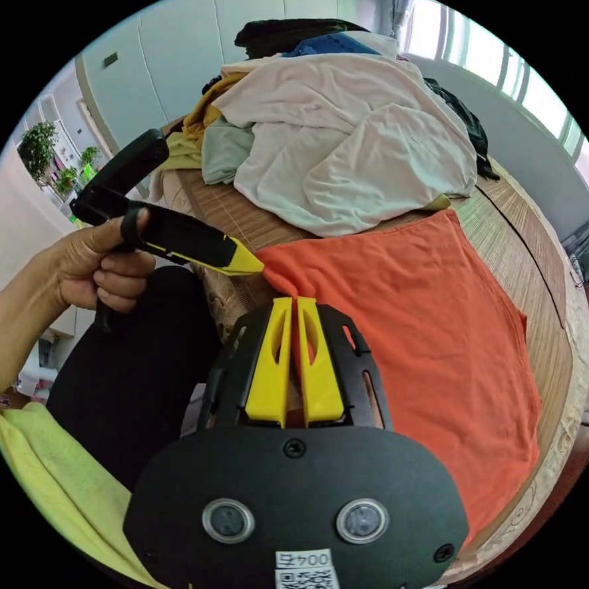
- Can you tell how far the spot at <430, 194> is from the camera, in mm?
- 279 mm
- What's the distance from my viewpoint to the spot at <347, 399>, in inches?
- 2.4 in
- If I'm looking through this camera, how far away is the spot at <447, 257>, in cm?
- 25.6 cm
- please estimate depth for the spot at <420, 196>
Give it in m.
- 0.281 m
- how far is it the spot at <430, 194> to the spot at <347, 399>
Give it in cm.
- 40.8 cm
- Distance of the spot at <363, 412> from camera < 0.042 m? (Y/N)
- N
